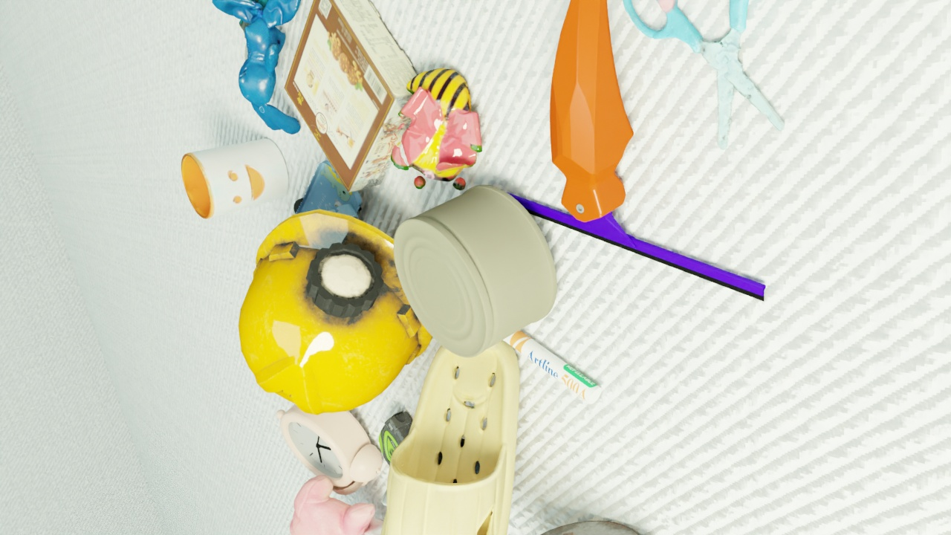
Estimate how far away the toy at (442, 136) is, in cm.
57.7
